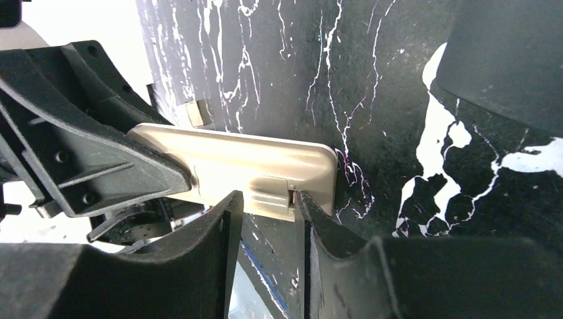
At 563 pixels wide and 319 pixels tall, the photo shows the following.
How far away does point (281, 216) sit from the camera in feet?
0.523

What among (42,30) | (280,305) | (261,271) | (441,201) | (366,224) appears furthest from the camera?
(42,30)

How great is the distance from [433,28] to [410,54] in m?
0.011

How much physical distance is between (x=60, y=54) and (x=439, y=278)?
0.772 ft

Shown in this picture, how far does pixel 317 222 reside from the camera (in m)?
0.096

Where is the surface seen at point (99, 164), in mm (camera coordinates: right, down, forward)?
(-109, 1, 170)

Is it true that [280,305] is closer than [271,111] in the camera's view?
No

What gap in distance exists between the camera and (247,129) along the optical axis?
24.4 cm

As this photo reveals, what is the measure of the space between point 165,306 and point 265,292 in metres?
0.312

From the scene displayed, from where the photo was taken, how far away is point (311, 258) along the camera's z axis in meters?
0.086

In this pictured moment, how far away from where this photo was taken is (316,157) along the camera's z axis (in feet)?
0.472

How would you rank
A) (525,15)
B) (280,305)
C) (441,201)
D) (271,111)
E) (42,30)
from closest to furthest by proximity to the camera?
(525,15)
(441,201)
(271,111)
(280,305)
(42,30)

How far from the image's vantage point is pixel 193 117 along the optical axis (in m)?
0.349

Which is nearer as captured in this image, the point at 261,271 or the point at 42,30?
the point at 261,271

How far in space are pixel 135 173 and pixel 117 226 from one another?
0.692 feet

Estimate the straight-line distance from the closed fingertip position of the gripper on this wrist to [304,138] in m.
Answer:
0.047

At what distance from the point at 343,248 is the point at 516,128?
6.1 cm

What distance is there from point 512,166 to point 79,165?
21.2cm

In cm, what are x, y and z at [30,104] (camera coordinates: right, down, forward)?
(-13.2, -3.0, 14.9)

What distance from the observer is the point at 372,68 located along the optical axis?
11.7 cm

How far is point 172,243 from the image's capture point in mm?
79

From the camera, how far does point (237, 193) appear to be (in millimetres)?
146

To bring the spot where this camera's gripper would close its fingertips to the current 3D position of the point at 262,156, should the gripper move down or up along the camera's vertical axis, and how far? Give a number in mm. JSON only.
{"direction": "up", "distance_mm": 21}

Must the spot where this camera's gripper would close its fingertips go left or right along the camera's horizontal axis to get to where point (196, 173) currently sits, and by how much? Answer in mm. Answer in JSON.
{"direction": "left", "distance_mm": 41}

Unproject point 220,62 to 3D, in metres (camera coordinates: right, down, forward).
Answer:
(-0.054, -0.088, 0.252)

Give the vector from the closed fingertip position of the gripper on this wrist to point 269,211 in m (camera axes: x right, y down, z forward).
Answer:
(0.001, 0.010, 0.011)

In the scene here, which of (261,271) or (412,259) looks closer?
(412,259)
